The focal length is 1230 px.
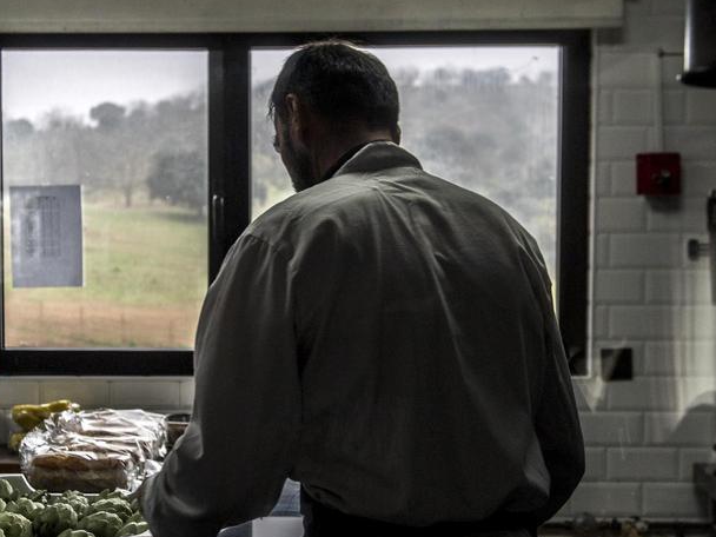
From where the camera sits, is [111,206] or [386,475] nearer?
[386,475]

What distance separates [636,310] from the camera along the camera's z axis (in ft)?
13.0

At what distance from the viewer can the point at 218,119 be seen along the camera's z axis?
156 inches

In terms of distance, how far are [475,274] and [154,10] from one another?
226cm

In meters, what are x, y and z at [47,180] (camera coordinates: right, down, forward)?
(-1.01, -0.29, 3.96)

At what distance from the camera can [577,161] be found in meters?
3.98

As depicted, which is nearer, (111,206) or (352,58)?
(352,58)

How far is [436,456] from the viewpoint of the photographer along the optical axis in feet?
5.85

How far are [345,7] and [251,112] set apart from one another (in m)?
0.45

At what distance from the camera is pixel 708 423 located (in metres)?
3.98

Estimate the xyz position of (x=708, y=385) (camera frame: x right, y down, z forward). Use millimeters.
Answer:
(1100, 371, 3966)

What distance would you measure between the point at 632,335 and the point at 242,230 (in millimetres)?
1289

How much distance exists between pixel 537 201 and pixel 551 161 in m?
0.13

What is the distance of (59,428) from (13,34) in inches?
60.0

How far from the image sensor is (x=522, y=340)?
6.18 ft

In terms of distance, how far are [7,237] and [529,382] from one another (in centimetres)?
249

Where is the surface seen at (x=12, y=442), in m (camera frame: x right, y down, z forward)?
(-1.02, 0.51, 3.56)

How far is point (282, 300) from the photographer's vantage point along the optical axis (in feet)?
5.83

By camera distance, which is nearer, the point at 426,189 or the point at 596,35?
the point at 426,189

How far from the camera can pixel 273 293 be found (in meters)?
1.78

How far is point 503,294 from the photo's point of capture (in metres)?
1.88
